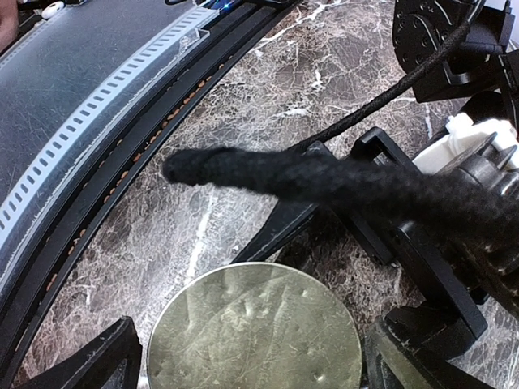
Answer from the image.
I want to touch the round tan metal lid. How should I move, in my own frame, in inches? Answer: left: 0.0, then up: 0.2, then forward: 0.0
